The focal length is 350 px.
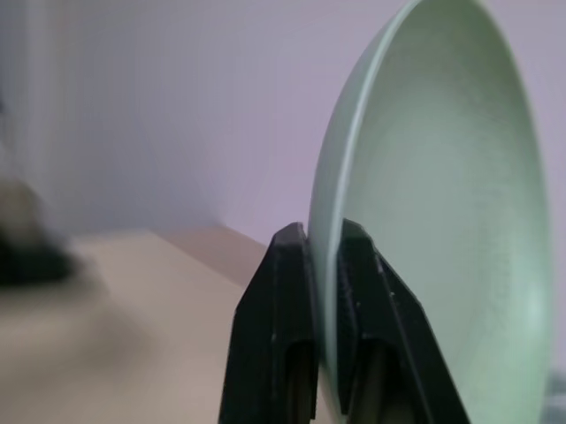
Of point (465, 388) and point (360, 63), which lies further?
point (465, 388)

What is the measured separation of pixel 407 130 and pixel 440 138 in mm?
27

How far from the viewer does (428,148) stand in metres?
0.14

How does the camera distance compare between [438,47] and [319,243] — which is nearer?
[319,243]

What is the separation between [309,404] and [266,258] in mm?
28

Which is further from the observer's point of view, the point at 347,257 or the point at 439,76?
the point at 439,76

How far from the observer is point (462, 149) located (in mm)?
159

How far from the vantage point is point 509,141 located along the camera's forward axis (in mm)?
172

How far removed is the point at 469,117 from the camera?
15.6cm

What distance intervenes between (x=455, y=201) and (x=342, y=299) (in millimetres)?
123

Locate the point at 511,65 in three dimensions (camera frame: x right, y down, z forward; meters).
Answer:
(0.102, -0.064, 0.152)

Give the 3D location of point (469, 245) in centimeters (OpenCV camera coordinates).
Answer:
(9.5, 1.6, 17.3)

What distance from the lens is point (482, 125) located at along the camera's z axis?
16.2cm

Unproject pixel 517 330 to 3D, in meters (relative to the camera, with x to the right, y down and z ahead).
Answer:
(0.122, 0.061, 0.177)

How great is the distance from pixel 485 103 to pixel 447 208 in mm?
51

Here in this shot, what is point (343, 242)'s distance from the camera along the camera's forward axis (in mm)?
72

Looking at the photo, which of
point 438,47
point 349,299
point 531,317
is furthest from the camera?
point 531,317

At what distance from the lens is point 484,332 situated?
6.85 inches

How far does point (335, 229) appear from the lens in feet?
0.23

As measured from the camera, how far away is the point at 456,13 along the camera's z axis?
0.12m

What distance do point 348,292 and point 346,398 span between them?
0.064 feet

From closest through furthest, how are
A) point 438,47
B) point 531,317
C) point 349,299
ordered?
point 349,299 < point 438,47 < point 531,317

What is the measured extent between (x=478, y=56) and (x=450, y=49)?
2.0 centimetres
